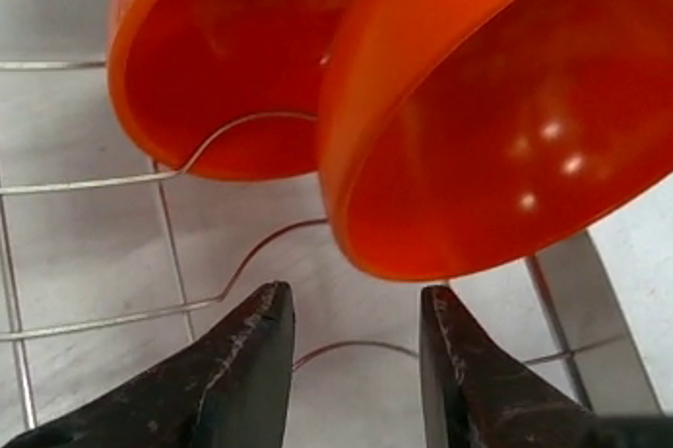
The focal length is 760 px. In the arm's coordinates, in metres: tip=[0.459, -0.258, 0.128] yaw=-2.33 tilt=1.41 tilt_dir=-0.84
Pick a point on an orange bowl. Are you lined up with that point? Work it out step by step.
Orange bowl: pixel (540, 49)
Spot straight below the gripper: (210, 427)
Offset right in the image ≈ 0.040 m
Offset up in the image ≈ 0.065 m
Image right, in the arm's axes = (cos(yaw), sin(yaw)) = (cos(-2.33), sin(-2.33)) = (-0.688, -0.725)
Image up, in the arm's axes = (-sin(yaw), cos(yaw)) = (0.725, -0.688)
Move = offset right * image right + offset up * image up = 0.040 * (-0.688, -0.725) + 0.065 * (0.725, -0.688) = (0.020, -0.074) m
New position = tip + move = (0.459, -0.258) + (0.020, -0.074) = (0.479, -0.332) m
Length of the move = sqrt(0.020^2 + (-0.074)^2) = 0.077 m
Lined up (within 0.02 m)? 0.077 >= 0.02, so no
